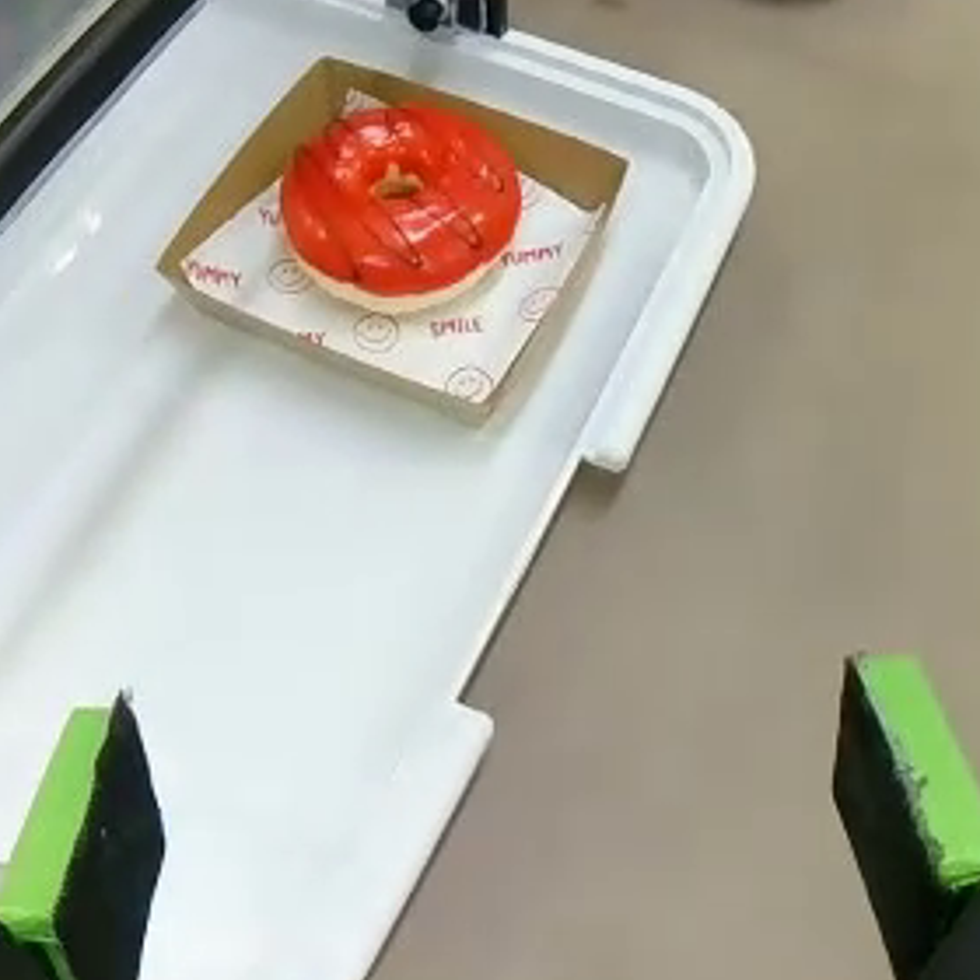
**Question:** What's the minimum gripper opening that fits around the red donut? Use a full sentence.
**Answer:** Edge to edge, the red donut spans 0.092 m.

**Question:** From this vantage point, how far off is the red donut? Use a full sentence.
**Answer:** The range from the camera to the red donut is 0.475 m.

